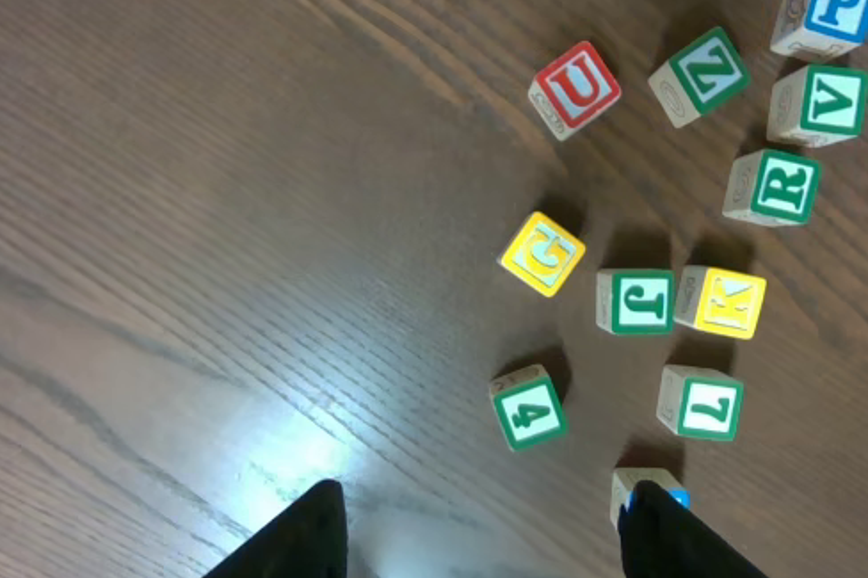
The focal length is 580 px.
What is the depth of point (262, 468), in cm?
30.5
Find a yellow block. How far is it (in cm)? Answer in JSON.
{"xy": [541, 256], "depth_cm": 26.8}
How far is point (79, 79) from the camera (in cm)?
28.2
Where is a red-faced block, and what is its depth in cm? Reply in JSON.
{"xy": [573, 89], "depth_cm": 26.0}
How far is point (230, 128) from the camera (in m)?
0.286
